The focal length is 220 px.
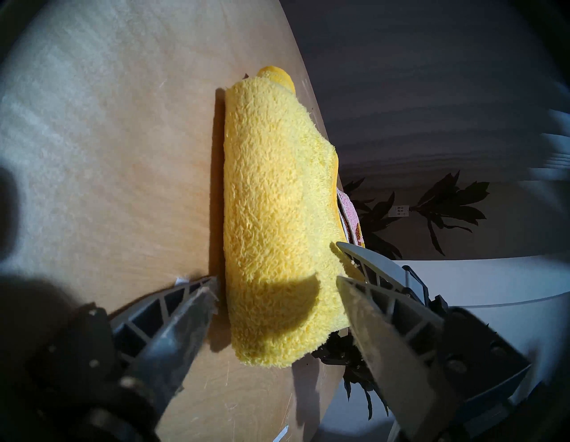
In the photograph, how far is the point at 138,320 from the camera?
0.069m

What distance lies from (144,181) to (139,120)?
0.083 ft

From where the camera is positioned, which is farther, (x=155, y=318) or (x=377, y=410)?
(x=377, y=410)

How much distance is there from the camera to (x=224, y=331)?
12.7 cm

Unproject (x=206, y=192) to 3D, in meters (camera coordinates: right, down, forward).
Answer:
(-0.041, -0.015, 0.118)

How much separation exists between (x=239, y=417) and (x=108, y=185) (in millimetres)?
169

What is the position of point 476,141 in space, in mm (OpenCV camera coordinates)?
(1085, -434, 1016)

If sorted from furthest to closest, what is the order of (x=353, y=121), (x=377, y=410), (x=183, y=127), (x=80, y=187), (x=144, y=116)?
(x=377, y=410)
(x=353, y=121)
(x=183, y=127)
(x=144, y=116)
(x=80, y=187)

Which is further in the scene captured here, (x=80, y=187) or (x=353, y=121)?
(x=353, y=121)

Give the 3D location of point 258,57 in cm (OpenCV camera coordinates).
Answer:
(-2.0, -14.3, 17.7)

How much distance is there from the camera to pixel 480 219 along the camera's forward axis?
1236 mm

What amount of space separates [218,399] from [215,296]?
2.80 inches

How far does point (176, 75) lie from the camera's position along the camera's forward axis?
0.097 metres

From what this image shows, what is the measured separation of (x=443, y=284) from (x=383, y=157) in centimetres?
77.7

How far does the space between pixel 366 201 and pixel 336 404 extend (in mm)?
1547

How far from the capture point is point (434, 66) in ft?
2.327

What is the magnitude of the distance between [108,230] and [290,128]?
107 millimetres

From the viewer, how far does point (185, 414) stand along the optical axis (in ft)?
0.302

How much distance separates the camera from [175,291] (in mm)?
87

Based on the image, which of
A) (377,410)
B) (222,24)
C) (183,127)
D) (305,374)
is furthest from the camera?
(377,410)

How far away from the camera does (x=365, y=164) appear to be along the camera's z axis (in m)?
1.356

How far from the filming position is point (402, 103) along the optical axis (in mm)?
909

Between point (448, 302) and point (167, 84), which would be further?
point (448, 302)
